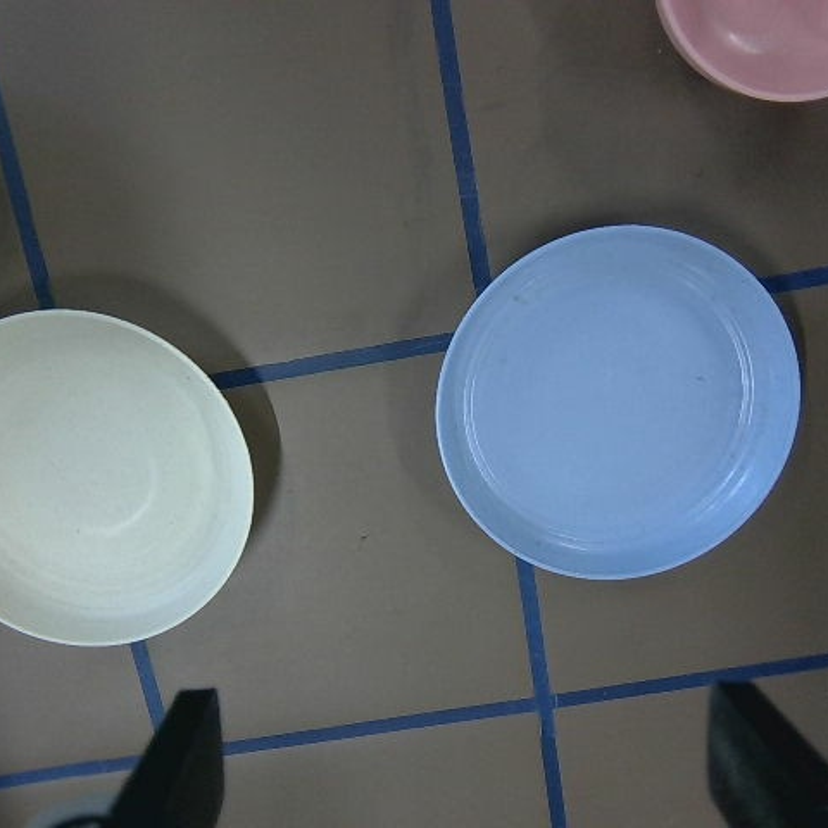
Query: How far off are the gripper fingertips from the pink plate @ (773, 50)? I need it in inches.
Result: Around 15.5 inches.
Query: What move in the plane normal to the approach direction makes the tool tip face the blue plate @ (616, 409) head-on? I need it in inches.
Result: 4.5 inches to the right, 1.3 inches up.
Query: What's the remaining forward stroke to the blue plate @ (616, 409)? I need it in inches.
Result: Around 12.2 inches.
